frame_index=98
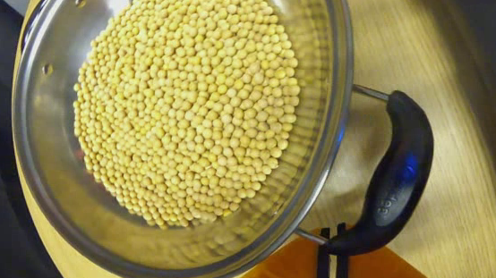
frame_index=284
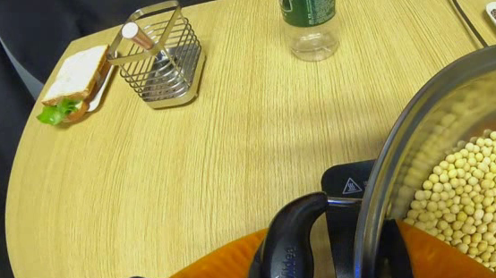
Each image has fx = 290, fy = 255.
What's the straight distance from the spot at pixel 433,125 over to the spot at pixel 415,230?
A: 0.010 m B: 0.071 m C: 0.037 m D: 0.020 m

B

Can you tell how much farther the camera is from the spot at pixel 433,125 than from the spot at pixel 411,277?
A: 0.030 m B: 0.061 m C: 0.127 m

B

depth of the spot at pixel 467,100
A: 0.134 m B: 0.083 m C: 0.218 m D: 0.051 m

A

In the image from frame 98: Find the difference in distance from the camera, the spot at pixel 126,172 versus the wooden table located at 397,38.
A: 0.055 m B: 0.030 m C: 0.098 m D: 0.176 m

A

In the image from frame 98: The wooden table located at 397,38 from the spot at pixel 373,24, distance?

0.019 m

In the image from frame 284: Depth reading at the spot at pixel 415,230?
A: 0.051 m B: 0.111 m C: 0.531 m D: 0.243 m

B

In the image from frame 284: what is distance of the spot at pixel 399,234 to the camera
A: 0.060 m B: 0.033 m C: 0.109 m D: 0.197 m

C

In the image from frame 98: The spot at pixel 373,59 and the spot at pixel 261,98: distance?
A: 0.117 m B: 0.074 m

B

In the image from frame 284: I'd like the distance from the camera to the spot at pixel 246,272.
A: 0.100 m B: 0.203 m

A

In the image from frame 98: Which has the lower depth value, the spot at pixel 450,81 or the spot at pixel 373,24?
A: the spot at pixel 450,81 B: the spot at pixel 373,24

A

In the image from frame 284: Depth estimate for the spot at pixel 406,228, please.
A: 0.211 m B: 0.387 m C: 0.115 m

C

